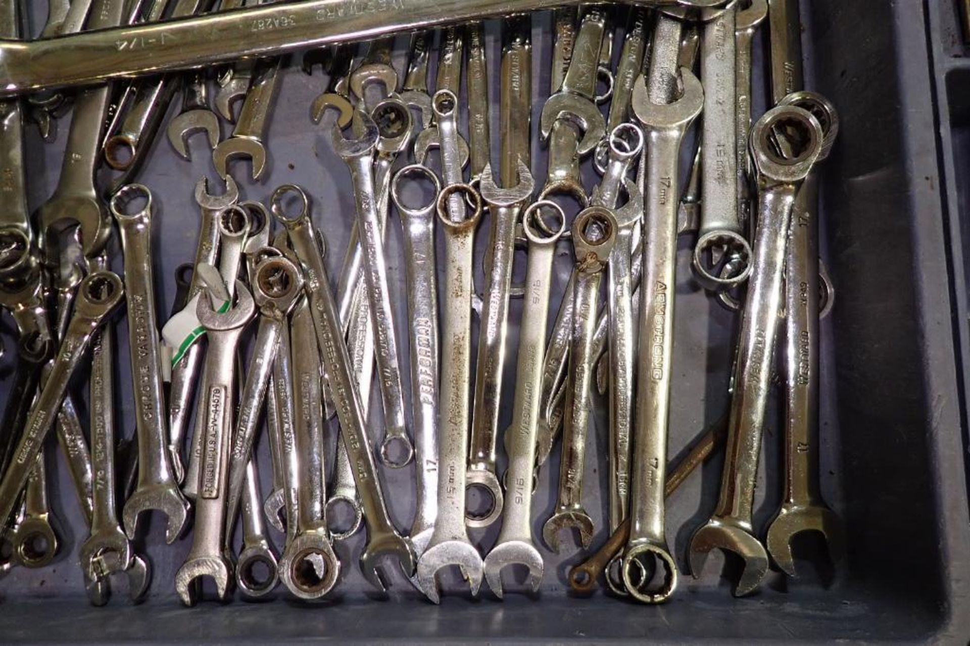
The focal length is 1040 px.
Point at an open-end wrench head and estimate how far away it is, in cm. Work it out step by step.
Position in the image: (734, 546)
Endpoints: (694, 533), (766, 573)
Size in pixels = √((766 - 694)² + (573 - 533)²) = 82 px
True size ≈ 3.7 cm
Distance = focal length × true size / size in pixels = 1040 × 3.7 / 82 = 46.9 cm
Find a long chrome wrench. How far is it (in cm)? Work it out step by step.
Position in the image: (423, 347)
Endpoints: (414, 583), (417, 167)
Size in pixels = √((417 - 414)² + (583 - 167)²) = 416 px
True size ≈ 19.6 cm
Distance = focal length × true size / size in pixels = 1040 × 19.6 / 416 = 49.0 cm
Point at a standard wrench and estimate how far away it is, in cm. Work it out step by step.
Position in the image: (657, 336)
Endpoints: (645, 599), (684, 68)
Size in pixels = √((684 - 645)² + (599 - 68)²) = 532 px
True size ≈ 24.2 cm
Distance = focal length × true size / size in pixels = 1040 × 24.2 / 532 = 47.3 cm
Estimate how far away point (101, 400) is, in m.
0.499
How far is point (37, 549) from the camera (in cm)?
50.3
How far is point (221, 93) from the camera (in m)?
0.537
